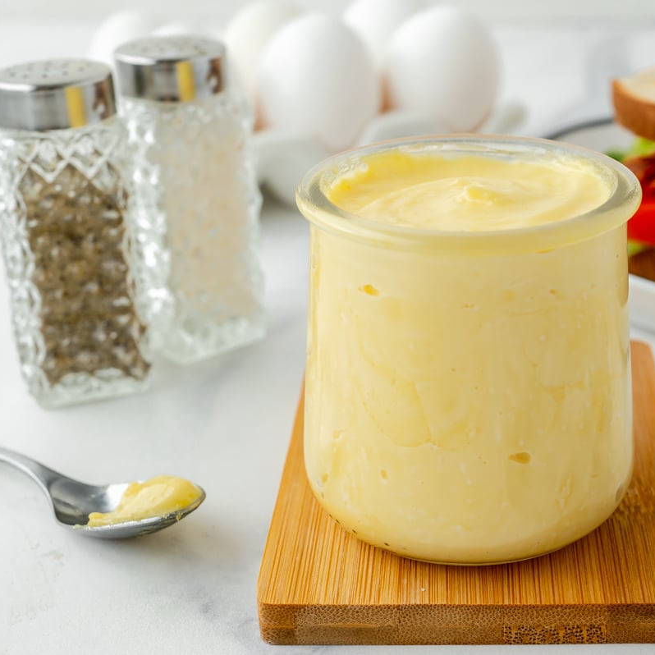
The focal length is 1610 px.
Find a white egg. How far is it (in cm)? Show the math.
Pixel: (318, 80)
Edges: (289, 23), (349, 144)
Size in the image = sqrt((349 - 289)**2 + (144 - 23)**2) = 135 px
Actual size ~ 4.8 cm
Distance from the camera = focal length * actual size / size in the image = 1610 * 4.8 / 135 = 57.2 cm
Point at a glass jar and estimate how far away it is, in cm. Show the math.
Pixel: (468, 364)
Edges: (464, 562), (474, 137)
Size in the image = sqrt((474 - 464)**2 + (562 - 137)**2) = 425 px
Actual size ~ 9.5 cm
Distance from the camera = focal length * actual size / size in the image = 1610 * 9.5 / 425 = 36.0 cm
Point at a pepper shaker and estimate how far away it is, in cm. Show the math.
Pixel: (67, 231)
Edges: (43, 62), (88, 399)
Size in the image = sqrt((88 - 43)**2 + (399 - 62)**2) = 340 px
Actual size ~ 9.3 cm
Distance from the camera = focal length * actual size / size in the image = 1610 * 9.3 / 340 = 44.0 cm
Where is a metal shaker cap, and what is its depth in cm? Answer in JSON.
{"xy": [51, 94], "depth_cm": 42.1}
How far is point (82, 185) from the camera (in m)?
0.437
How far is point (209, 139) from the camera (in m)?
0.471
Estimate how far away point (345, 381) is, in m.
0.365
